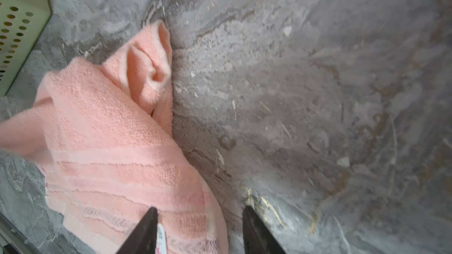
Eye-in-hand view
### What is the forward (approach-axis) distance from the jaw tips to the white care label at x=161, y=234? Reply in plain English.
The gripper's remaining advance to be level with the white care label at x=161, y=234 is 0.8 cm.

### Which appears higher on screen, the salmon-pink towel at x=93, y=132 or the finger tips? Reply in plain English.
In the camera image, the salmon-pink towel at x=93, y=132 appears higher than the finger tips.

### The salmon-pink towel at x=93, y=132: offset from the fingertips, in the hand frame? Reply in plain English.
For the tool tip to get to the salmon-pink towel at x=93, y=132, move it 9.1 cm to the left, 1.3 cm up and 6.4 cm forward.

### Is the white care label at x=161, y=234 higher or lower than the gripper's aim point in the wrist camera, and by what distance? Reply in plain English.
To bring the jaws onto the white care label at x=161, y=234 vertically in the wrist view, the gripper should travel 2.8 cm down.

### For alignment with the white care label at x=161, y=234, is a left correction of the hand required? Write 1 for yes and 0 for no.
1

